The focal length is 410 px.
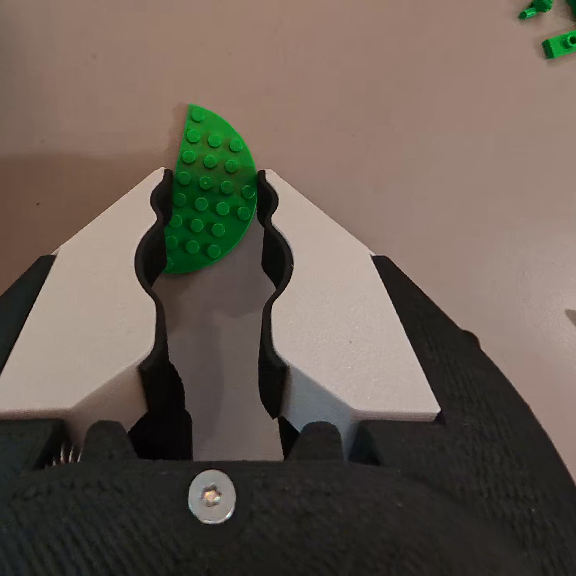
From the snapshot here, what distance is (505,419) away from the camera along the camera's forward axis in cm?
7.4

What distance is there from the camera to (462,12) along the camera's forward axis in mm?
162

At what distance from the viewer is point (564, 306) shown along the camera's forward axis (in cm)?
19.8

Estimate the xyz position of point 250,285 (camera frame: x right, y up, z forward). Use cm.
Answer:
(-1.6, 0.3, 16.2)

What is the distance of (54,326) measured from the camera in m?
0.07

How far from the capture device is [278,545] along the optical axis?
0.173 feet

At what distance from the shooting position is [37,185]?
13.3cm

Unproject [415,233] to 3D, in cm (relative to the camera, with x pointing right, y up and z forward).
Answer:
(4.9, 2.5, 17.5)

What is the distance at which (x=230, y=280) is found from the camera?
0.16 metres

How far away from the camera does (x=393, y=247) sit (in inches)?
6.84

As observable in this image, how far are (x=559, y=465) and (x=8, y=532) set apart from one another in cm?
7.1

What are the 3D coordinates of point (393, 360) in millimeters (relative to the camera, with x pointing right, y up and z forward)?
(17, -11, 79)

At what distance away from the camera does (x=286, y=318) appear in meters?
0.08
